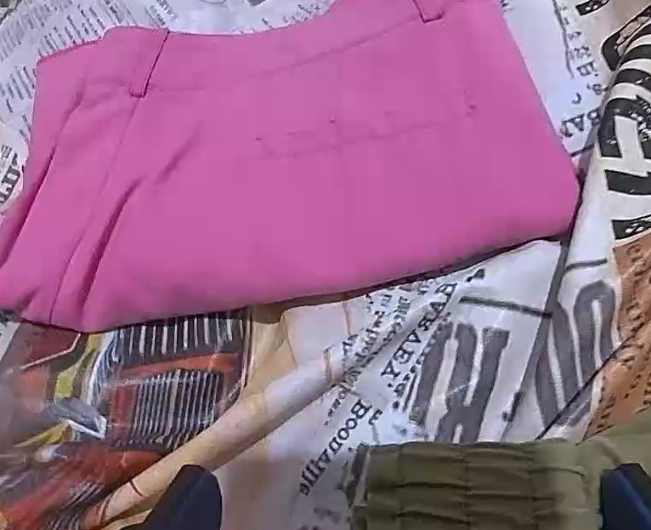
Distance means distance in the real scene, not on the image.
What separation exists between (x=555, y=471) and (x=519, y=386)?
0.053m

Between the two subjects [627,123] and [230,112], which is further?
[230,112]

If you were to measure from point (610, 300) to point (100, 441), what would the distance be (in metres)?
0.180

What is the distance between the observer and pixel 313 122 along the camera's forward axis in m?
0.219

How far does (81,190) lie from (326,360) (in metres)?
0.138

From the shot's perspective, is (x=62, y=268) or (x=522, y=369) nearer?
(x=522, y=369)

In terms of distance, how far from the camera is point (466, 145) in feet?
0.616

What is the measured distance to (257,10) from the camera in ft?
0.991

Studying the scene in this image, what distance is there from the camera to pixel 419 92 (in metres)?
0.206

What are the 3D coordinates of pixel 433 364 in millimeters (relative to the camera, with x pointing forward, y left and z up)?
(160, -34, -31)

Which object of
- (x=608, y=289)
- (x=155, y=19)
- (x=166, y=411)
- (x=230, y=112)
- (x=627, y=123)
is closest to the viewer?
(x=608, y=289)

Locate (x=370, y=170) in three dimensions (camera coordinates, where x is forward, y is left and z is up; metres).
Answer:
(0.197, -0.017, 0.036)

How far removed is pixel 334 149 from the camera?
20.8 cm

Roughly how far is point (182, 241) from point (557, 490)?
15.8cm

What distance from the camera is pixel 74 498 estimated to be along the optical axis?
16.0 cm

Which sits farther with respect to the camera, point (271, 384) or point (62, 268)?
point (62, 268)

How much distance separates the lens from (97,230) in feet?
0.670

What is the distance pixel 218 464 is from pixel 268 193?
0.103m

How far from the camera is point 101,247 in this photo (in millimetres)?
202

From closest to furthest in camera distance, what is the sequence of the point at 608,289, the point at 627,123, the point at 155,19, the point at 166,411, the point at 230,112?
the point at 608,289 < the point at 627,123 < the point at 166,411 < the point at 230,112 < the point at 155,19

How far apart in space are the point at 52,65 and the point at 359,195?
8.55 inches

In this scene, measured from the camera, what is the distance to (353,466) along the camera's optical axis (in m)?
0.151

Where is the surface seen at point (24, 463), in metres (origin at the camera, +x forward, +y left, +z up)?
(0.162, 0.116, -0.068)
